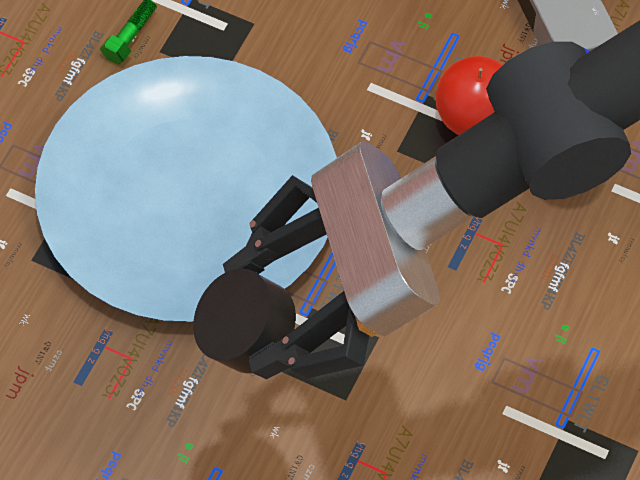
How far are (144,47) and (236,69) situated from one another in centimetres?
7.7

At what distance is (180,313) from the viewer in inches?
63.45

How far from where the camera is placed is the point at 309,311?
1631 mm

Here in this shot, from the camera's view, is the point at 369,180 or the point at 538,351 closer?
the point at 369,180

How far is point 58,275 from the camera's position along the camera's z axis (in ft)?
5.391

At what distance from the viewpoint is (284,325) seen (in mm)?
1410

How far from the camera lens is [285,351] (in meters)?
1.389

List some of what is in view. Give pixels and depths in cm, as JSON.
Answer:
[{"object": "plate", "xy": [173, 179], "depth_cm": 167.6}, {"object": "cylinder", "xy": [241, 317], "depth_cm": 141.1}]

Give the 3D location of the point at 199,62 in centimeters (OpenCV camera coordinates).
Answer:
(-8.8, -13.0, 170.8)

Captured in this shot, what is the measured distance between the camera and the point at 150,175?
1.677 metres

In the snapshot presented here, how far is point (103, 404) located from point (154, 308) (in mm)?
75

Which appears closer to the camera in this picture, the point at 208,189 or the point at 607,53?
the point at 607,53

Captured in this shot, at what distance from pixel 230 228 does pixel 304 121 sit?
0.098 m

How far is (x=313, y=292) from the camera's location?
1638mm

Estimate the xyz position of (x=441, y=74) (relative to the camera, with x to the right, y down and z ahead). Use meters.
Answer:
(0.090, -0.122, 1.724)

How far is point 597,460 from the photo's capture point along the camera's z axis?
1.579 metres

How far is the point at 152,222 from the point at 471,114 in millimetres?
240
